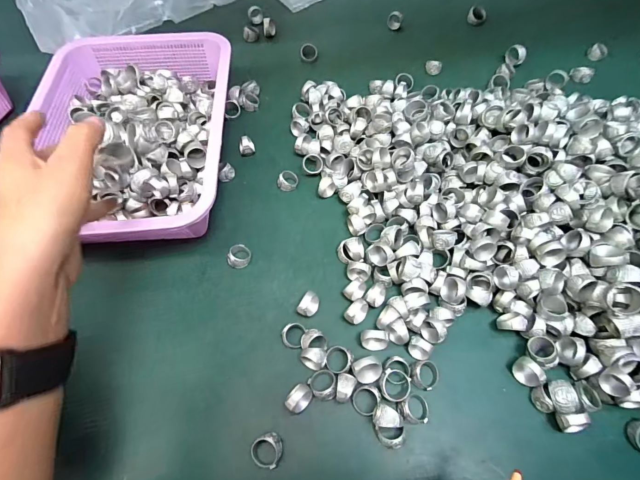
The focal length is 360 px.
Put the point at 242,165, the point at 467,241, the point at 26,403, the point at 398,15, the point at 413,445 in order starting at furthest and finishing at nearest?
the point at 398,15 → the point at 242,165 → the point at 467,241 → the point at 413,445 → the point at 26,403

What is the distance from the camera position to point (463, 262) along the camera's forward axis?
0.362 m

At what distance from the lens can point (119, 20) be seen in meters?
0.556

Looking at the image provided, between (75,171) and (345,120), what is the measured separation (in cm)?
34.7

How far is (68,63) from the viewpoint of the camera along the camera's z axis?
469 millimetres

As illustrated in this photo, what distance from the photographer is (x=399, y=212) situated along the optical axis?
0.412 meters

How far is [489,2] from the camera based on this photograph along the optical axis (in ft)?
2.078

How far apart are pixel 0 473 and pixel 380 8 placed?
0.742 metres

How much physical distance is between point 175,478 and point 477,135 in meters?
0.478

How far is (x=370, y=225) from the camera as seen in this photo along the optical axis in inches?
16.38

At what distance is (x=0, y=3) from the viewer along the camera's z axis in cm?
65.8

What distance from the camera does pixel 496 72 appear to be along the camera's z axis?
54.8 cm

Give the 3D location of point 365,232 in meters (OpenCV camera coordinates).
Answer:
(0.054, -0.009, 0.414)

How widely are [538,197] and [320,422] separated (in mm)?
315

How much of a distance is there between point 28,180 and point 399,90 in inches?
17.81

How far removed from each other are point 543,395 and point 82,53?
659 mm

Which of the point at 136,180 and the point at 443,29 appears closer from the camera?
the point at 136,180

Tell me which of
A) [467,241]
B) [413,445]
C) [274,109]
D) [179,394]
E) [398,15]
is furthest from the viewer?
[398,15]

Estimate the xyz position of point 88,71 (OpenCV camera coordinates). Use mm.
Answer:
(-305, -222, 488)

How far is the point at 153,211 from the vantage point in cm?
41.6

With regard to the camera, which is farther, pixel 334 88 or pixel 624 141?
pixel 334 88

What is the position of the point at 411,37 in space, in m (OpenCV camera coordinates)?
(0.151, -0.331, 0.596)

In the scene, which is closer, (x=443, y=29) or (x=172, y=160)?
(x=172, y=160)
